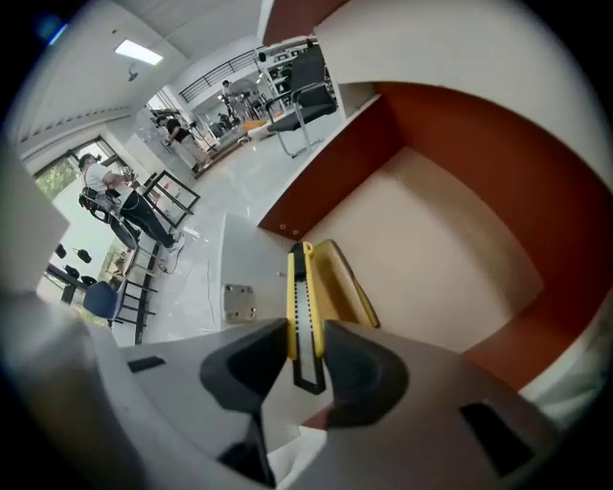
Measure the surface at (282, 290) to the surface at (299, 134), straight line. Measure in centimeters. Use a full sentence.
The vector from the surface at (282, 290) to the surface at (299, 134) has a length of 252 cm.

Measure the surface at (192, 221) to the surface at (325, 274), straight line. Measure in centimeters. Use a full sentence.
The vector from the surface at (192, 221) to the surface at (325, 274) has a length of 233 cm.

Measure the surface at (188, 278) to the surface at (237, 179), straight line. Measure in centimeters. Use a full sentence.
The vector from the surface at (188, 278) to the surface at (237, 179) has a length of 146 cm.

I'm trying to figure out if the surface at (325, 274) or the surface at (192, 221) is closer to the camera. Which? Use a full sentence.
Weighing the surface at (325, 274) against the surface at (192, 221) for camera distance, the nearer is the surface at (325, 274).

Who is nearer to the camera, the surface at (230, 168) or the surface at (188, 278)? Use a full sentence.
Comparing the surface at (230, 168) with the surface at (188, 278), the nearer to the camera is the surface at (188, 278).

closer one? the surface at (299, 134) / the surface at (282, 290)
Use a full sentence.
Between the surface at (299, 134) and the surface at (282, 290), the one closer to the camera is the surface at (282, 290).

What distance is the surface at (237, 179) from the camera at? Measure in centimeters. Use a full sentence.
The surface at (237, 179) is at a depth of 186 cm.

